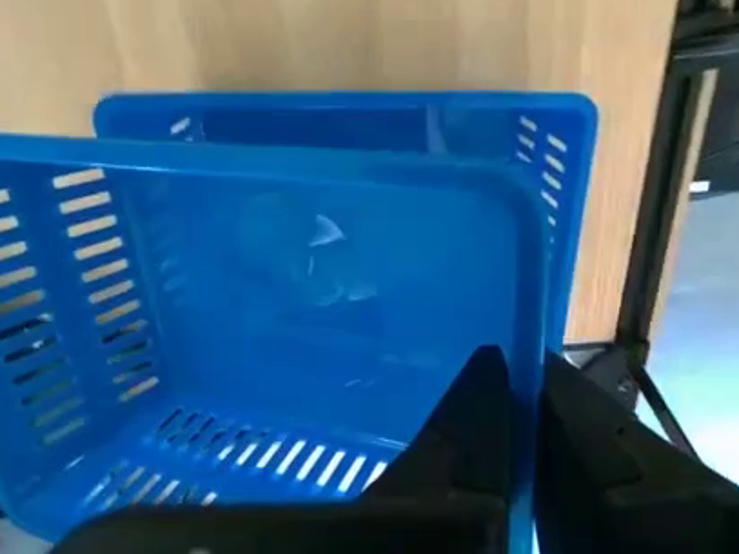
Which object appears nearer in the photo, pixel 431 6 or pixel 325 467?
pixel 325 467

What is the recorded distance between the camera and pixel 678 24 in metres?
0.232

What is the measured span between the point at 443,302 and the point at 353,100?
0.080 m

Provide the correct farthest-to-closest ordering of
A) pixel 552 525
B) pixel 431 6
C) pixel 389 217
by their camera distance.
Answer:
pixel 431 6 → pixel 389 217 → pixel 552 525

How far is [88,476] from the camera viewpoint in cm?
16.9

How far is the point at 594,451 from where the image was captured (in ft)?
0.210

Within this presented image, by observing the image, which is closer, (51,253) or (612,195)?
(51,253)

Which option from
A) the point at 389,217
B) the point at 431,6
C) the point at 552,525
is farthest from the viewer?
the point at 431,6

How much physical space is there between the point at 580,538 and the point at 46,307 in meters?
0.148

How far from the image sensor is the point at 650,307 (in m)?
0.304

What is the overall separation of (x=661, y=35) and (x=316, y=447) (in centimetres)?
20.9

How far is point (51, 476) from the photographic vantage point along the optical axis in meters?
0.167

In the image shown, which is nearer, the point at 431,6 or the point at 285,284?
the point at 285,284

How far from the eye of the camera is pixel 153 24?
0.266 meters

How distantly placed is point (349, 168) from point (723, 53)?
228mm

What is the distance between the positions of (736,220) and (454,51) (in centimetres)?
126.9

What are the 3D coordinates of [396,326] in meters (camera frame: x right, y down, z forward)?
(0.008, 0.013, 0.157)

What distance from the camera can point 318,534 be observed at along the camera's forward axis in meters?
0.034

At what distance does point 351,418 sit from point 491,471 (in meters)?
0.116

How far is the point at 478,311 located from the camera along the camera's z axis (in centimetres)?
14.3

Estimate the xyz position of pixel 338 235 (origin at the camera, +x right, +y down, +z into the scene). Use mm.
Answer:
(-7, -11, 155)

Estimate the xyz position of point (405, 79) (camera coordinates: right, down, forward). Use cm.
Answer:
(1.5, -8.0, 23.7)

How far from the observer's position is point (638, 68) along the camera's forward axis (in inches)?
9.19
